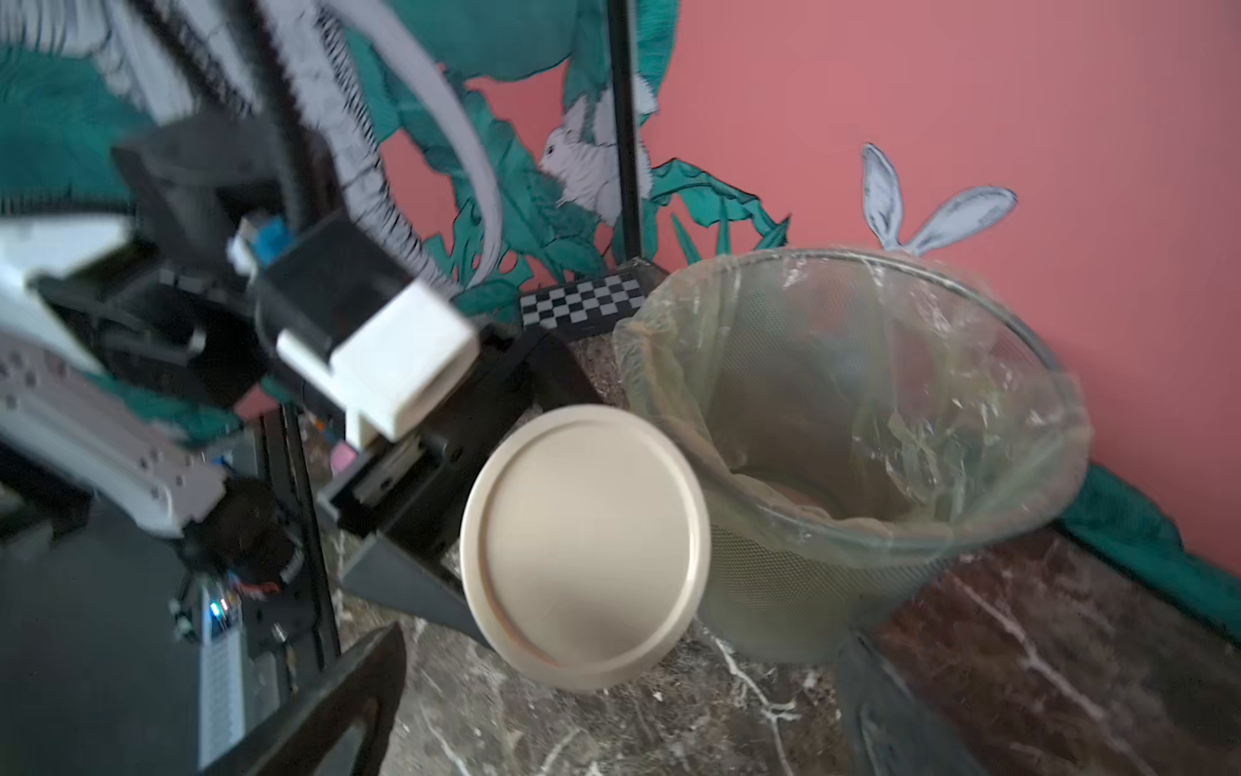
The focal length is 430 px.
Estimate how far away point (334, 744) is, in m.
0.07
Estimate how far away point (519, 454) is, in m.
0.14
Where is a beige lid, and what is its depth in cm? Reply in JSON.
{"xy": [583, 526], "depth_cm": 14.1}
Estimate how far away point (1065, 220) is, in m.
0.40
